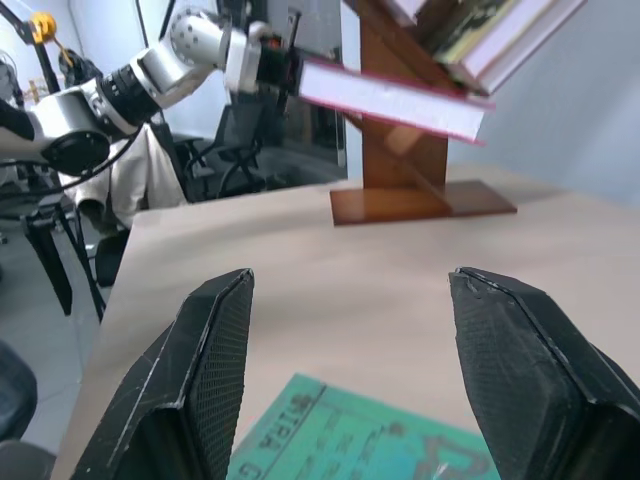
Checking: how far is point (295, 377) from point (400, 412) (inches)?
3.2 inches
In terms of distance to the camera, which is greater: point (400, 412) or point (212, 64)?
point (212, 64)
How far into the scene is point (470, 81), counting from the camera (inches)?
19.4 inches
